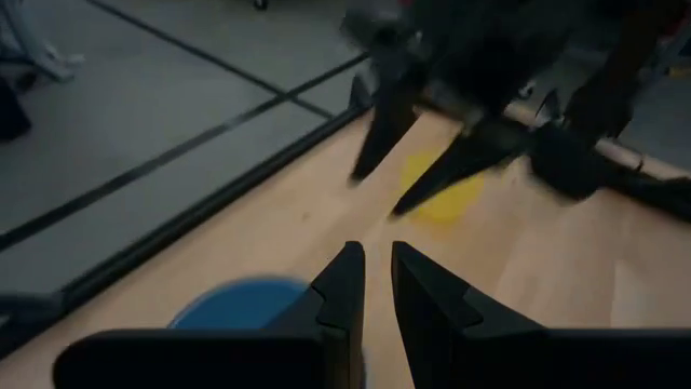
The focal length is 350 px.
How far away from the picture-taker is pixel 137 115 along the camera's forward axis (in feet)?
6.003

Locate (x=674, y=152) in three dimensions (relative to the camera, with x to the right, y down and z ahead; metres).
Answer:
(2.102, -0.288, 2.228)

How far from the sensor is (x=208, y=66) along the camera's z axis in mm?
2305

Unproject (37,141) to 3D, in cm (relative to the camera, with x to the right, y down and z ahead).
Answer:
(-142.8, -26.0, 158.9)

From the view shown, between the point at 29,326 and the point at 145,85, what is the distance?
2.083 m

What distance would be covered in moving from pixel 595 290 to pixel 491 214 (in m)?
0.163

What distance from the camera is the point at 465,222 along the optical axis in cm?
51.5

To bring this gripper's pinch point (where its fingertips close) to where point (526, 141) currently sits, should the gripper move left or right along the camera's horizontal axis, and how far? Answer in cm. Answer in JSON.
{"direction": "right", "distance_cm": 9.1}

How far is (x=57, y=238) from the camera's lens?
124.4 cm

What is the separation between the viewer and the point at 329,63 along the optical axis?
2.563 m

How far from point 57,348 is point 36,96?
2.151 m

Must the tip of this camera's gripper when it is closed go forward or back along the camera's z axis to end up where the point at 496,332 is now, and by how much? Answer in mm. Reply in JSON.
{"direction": "back", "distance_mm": 53}

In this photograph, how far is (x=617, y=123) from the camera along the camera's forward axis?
55.7 centimetres

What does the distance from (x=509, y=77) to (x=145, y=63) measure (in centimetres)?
259.3

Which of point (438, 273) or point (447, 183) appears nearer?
point (438, 273)

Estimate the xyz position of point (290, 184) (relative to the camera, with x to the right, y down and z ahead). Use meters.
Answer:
(-0.085, -0.020, 0.524)

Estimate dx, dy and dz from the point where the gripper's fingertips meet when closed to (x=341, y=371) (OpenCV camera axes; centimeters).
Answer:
(-1.1, 0.6, -6.0)

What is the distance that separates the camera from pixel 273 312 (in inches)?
12.16

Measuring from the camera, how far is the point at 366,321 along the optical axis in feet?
1.257

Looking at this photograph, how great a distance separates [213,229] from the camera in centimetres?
44.6

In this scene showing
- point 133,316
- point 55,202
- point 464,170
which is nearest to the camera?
point 464,170

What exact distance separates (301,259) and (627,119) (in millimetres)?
563

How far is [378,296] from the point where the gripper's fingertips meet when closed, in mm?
314

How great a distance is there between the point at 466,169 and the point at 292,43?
2.828 meters

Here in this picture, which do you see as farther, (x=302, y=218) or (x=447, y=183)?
(x=302, y=218)

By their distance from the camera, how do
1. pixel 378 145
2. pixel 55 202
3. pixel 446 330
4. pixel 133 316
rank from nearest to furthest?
pixel 446 330
pixel 378 145
pixel 133 316
pixel 55 202

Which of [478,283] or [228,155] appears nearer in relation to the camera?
[478,283]
